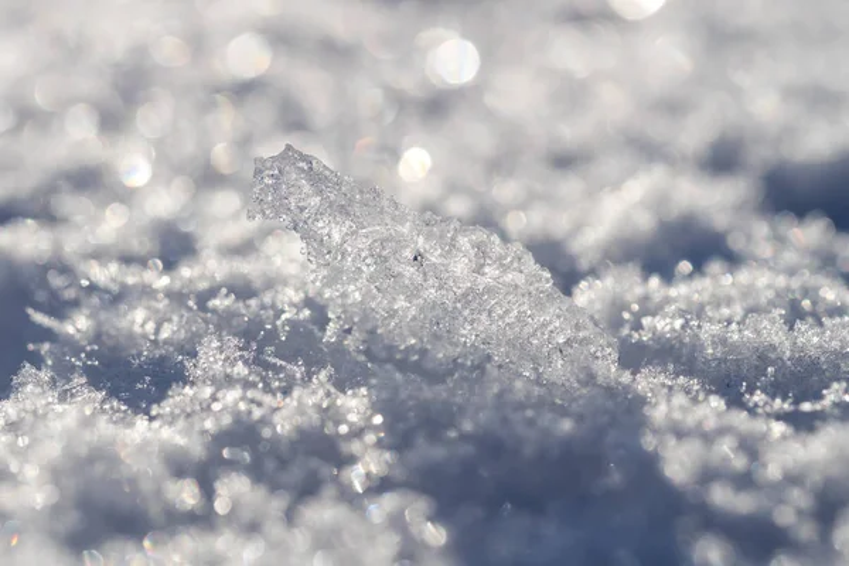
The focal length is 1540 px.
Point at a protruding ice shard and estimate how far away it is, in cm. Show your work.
Pixel: (425, 279)
Edge pixels: (255, 188), (606, 372)
Apparent size = sqrt((606 - 255)^2 + (372 - 188)^2) = 396 px
Actual size: about 4.5 cm
Depth = focal length * actual size / apparent size = 1540 * 4.5 / 396 = 17.5 cm
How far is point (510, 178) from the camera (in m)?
0.20
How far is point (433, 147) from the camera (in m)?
0.21
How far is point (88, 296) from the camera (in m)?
0.18
